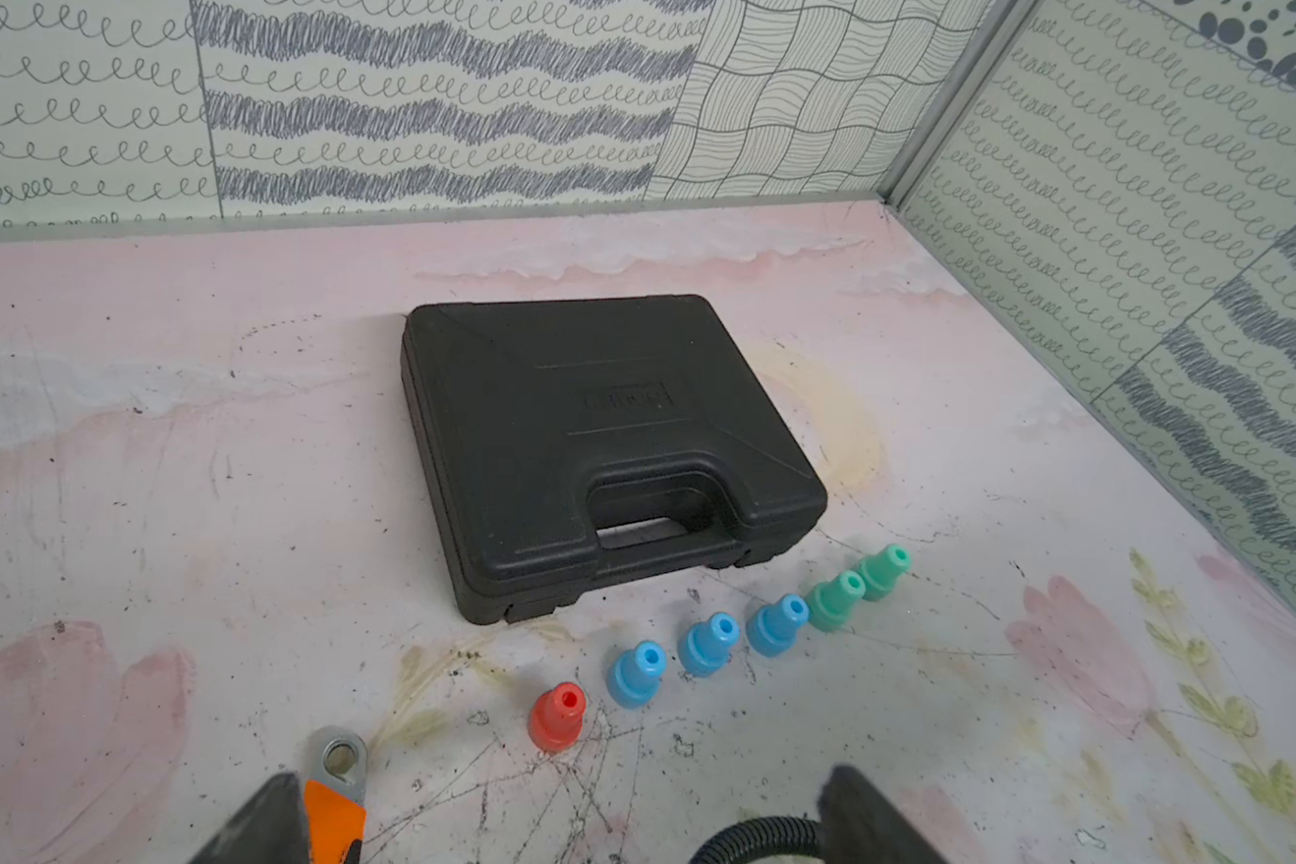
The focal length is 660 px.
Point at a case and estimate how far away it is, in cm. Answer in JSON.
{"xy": [592, 411], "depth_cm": 39.7}
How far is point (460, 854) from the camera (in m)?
0.303
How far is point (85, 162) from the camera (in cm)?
46.6
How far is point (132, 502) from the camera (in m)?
0.361
